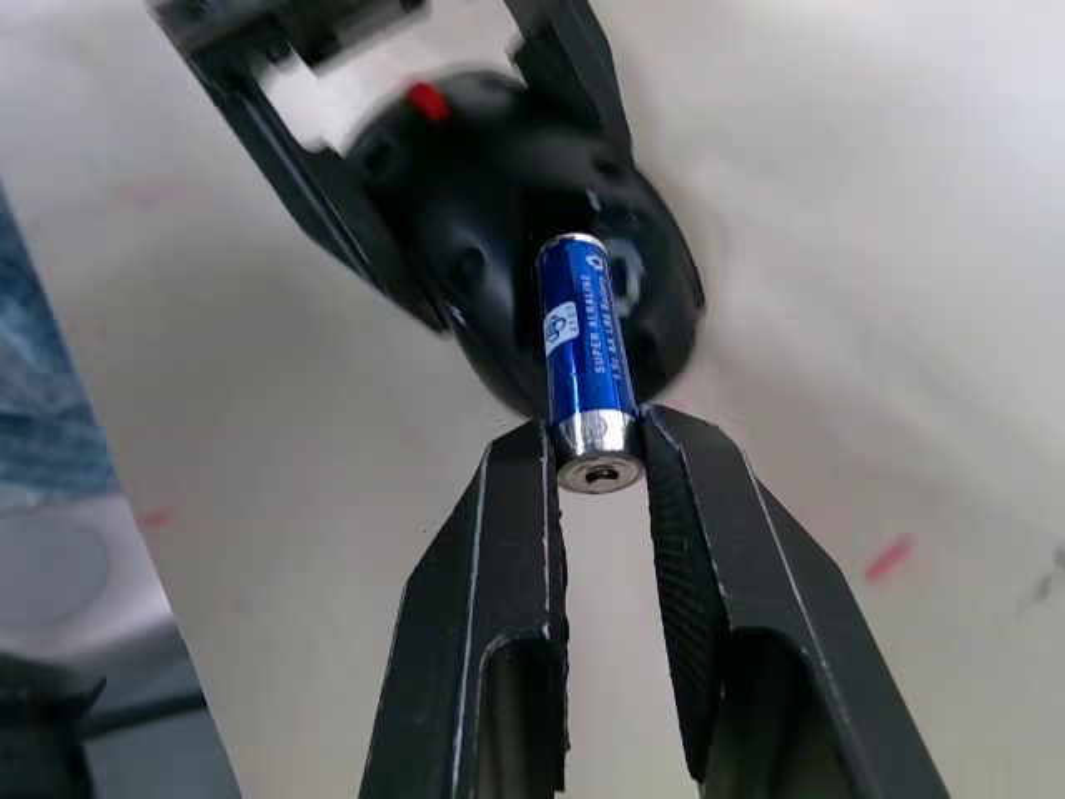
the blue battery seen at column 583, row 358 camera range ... 11 cm
